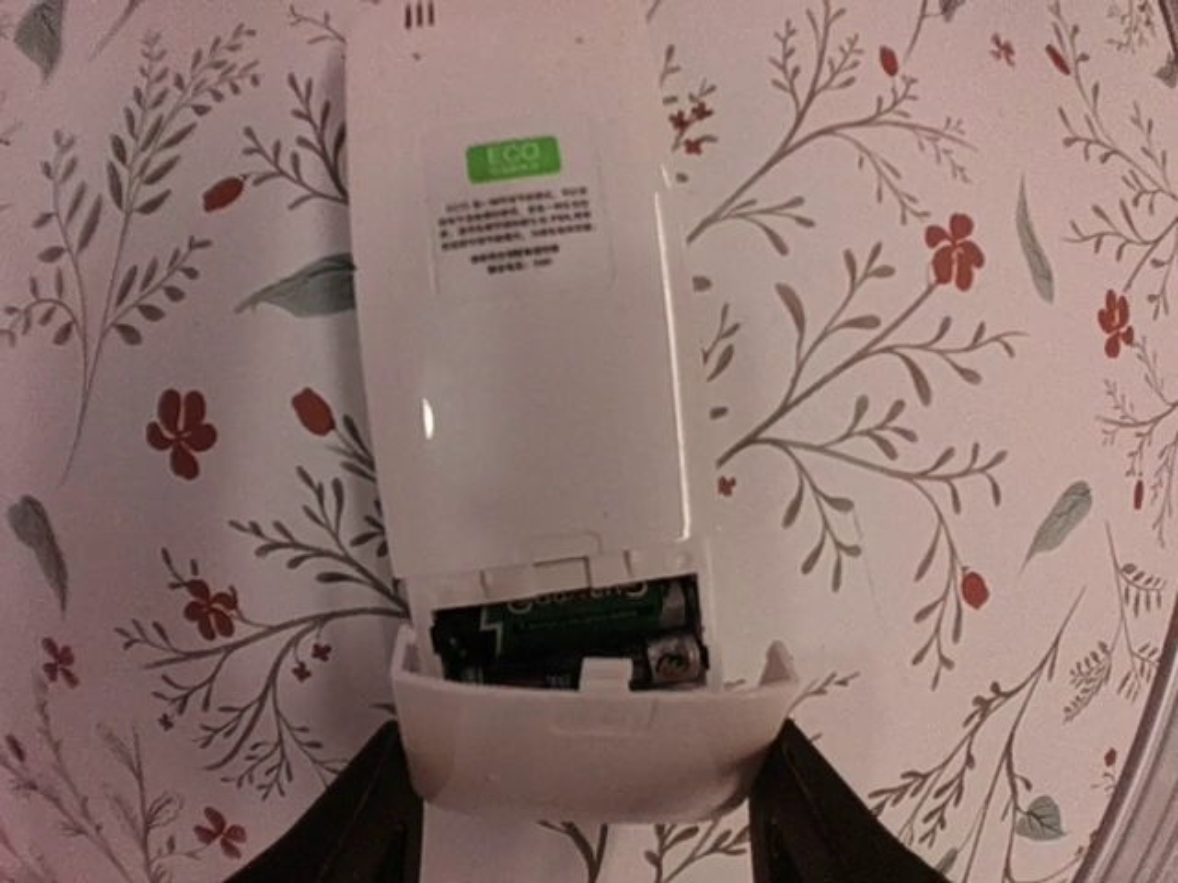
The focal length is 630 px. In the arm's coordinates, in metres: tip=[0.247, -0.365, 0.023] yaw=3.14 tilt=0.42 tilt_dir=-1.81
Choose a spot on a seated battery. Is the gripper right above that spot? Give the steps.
Seated battery: at (534, 642)
Spot straight below the gripper: (585, 756)
Offset right in the picture: about -0.007 m
Offset up in the picture: about 0.018 m
Picture right, in the arm's axes = (cos(yaw), sin(yaw)) = (cos(3.14), sin(3.14)) = (-1.000, 0.002)
Picture up, in the arm's axes = (-sin(yaw), cos(yaw)) = (-0.002, -1.000)
Move = offset right * picture right + offset up * picture up = -0.007 * (-1.000, 0.002) + 0.018 * (-0.002, -1.000) = (0.007, -0.018) m
New position = tip + move = (0.247, -0.365) + (0.007, -0.018) = (0.254, -0.383) m
Distance to move = sqrt(0.007^2 + (-0.018)^2) = 0.019 m
Lined up (within 0.02 m)? 0.019 < 0.02, so yes
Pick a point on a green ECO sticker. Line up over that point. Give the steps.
Green ECO sticker: at (525, 157)
Spot straight below the gripper: (585, 756)
Offset right in the picture: about -0.009 m
Offset up in the picture: about 0.097 m
Picture right, in the arm's axes = (cos(yaw), sin(yaw)) = (cos(3.14), sin(3.14)) = (-1.000, 0.002)
Picture up, in the arm's axes = (-sin(yaw), cos(yaw)) = (-0.002, -1.000)
Move = offset right * picture right + offset up * picture up = -0.009 * (-1.000, 0.002) + 0.097 * (-0.002, -1.000) = (0.009, -0.097) m
New position = tip + move = (0.247, -0.365) + (0.009, -0.097) = (0.256, -0.462) m
Distance to move = sqrt(0.009^2 + (-0.097)^2) = 0.097 m
Lined up before the move (within 0.02 m)? 0.097 >= 0.02, so no
